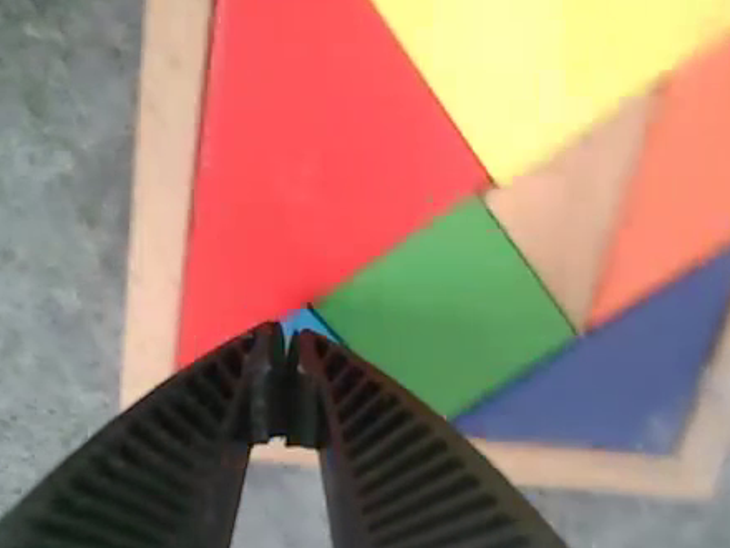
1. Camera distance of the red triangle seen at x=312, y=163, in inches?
5.1 inches
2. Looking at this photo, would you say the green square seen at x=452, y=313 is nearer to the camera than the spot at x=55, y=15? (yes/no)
no
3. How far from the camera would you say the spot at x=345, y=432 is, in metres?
0.104 metres
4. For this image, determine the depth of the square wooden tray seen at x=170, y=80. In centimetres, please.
12.1 centimetres
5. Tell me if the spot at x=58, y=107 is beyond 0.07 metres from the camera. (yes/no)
yes
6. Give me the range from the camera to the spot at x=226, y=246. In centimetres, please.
13.6 centimetres
